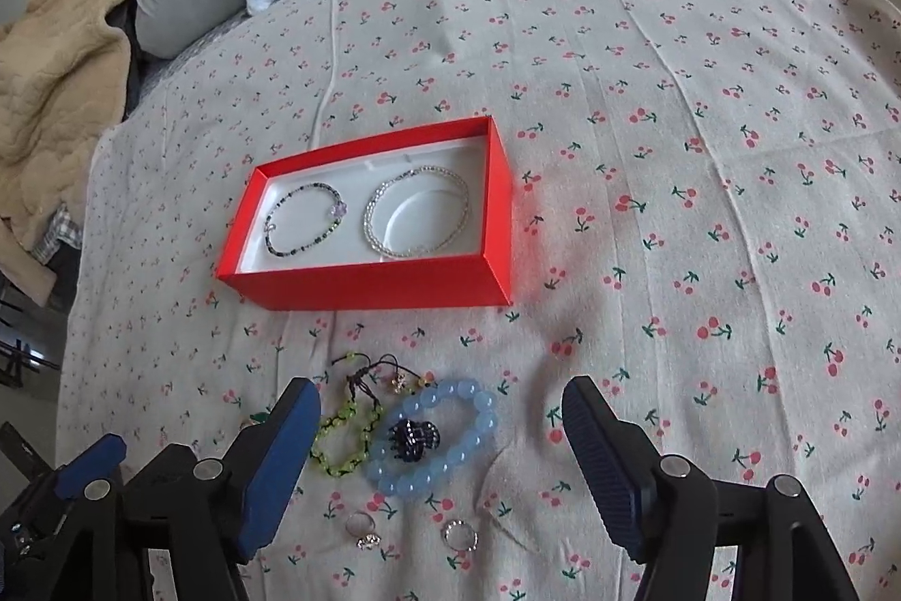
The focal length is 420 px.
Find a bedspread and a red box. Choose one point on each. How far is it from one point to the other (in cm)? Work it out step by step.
Bedspread: at (757, 216), depth: about 18.8 cm
Red box: at (447, 280), depth: about 21.1 cm
Offset in the image plane: about 18.0 cm
Depth offset = 21.1 - 18.8 = 2.3 cm
Total distance = sqrt(offset in the image plane^2 + depth offset^2) = sqrt(18.0^2 + 2.3^2) = 18.1 cm
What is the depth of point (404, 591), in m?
0.169
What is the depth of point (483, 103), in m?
0.294
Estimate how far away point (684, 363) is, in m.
0.178
